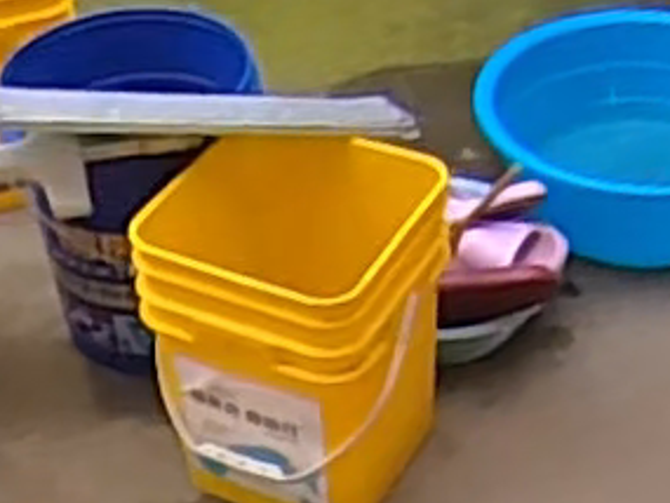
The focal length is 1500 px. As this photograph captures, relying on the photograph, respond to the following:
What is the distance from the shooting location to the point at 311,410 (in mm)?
1477

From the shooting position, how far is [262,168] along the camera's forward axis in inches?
60.71

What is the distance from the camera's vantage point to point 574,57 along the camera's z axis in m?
1.877

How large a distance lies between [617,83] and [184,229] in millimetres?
659

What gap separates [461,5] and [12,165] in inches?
41.05

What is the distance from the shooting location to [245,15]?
2.426 m

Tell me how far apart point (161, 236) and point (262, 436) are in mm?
229

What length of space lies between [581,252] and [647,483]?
331mm

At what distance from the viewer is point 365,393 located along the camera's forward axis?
1465 mm

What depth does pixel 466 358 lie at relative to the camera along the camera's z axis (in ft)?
5.916

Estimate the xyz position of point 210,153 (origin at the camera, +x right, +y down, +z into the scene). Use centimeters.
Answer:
(-12.8, -10.0, 155.4)

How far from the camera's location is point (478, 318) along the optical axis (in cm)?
164.7

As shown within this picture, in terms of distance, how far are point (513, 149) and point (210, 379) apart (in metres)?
0.509

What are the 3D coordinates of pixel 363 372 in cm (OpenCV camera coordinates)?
(2.8, 11.8, 145.3)

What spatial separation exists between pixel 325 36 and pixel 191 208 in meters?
0.894

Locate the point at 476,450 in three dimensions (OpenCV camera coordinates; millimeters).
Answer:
(160, 225, 1683)

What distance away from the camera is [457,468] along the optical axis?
5.449ft

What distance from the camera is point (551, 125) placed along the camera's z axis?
6.189 feet
